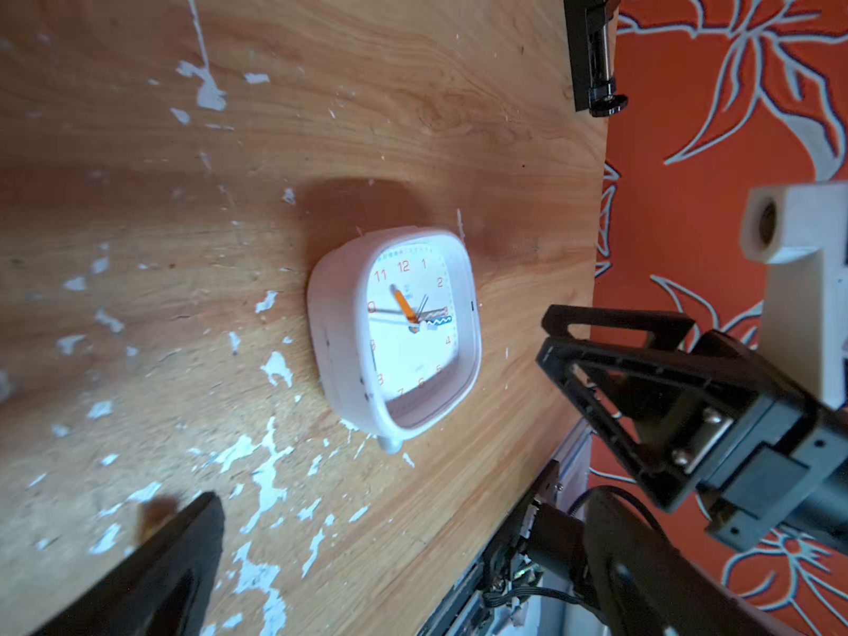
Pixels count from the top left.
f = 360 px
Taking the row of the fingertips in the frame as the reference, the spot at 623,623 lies below it.
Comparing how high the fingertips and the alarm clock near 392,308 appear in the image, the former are lower.
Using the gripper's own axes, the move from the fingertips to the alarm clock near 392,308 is 0.5 cm to the left, 1.1 cm up and 9.0 cm forward.
